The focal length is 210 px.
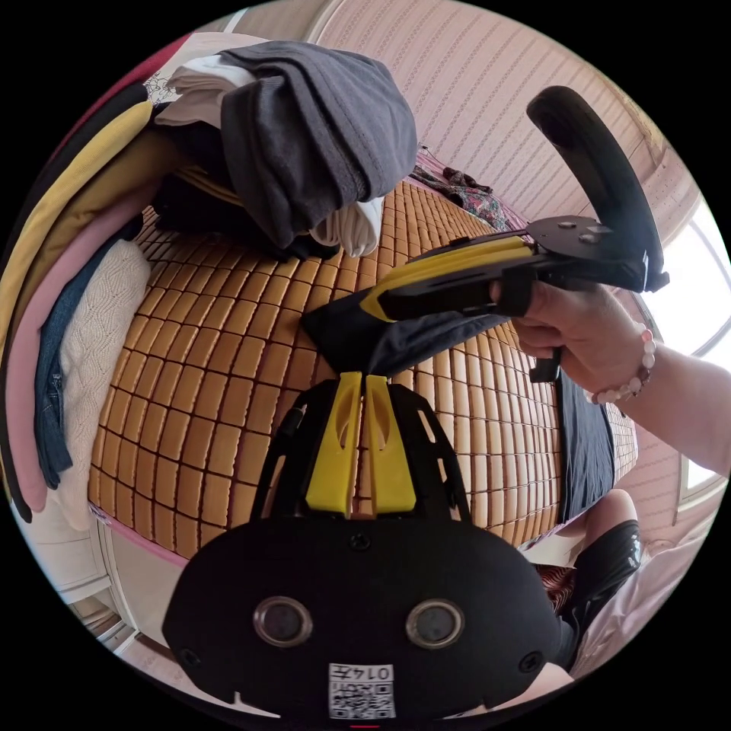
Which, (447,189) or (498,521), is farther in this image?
(447,189)

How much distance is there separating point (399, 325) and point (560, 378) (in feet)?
1.13

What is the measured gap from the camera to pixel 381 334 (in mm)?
204

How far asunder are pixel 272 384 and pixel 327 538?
0.14 meters

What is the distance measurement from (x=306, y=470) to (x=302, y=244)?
0.758 feet

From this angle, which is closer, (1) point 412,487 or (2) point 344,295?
(1) point 412,487

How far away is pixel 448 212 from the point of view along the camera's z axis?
1.523 ft

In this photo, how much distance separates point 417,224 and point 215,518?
20.53 inches

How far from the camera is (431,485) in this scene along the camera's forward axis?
0.212 ft

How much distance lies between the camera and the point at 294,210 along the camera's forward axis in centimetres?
9.1

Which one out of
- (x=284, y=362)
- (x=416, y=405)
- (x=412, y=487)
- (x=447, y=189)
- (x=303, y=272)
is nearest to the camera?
(x=412, y=487)

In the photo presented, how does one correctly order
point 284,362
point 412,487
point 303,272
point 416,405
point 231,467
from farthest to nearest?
1. point 303,272
2. point 284,362
3. point 231,467
4. point 416,405
5. point 412,487

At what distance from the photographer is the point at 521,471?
209 mm

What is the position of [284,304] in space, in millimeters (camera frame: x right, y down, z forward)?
(-83, -67, 195)

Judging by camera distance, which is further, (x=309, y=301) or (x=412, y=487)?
(x=309, y=301)

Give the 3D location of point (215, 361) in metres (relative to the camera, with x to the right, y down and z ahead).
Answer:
(-0.130, -0.009, 0.153)

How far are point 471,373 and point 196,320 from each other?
0.30 meters

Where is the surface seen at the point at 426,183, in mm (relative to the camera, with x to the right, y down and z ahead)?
(192, -636, 540)

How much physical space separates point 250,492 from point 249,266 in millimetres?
222

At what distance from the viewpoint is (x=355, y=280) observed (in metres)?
0.24

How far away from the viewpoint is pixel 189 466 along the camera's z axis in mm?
117

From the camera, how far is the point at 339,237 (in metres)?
0.15

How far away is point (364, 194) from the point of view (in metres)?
0.10
